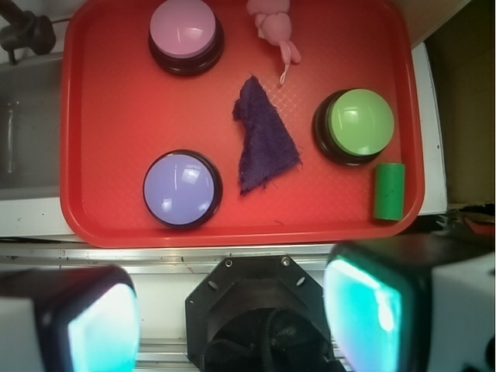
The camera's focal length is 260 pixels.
### With the pink plush toy at (273, 24) as the goal, is the required motion of the green cylinder at (390, 192) to the left or to the right in the image?
left

### Going by the image alone, is the pink-topped button at (184, 30) on the right or the left of the red tray at (108, 116)?
right

### In this wrist-camera shot, is the red tray at (108, 116) to the right or the left of the green-topped button at (358, 125)?
left

